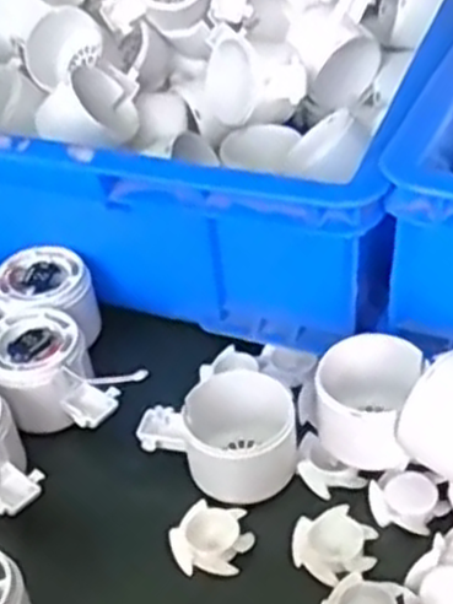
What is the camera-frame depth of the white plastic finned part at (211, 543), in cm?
46.9
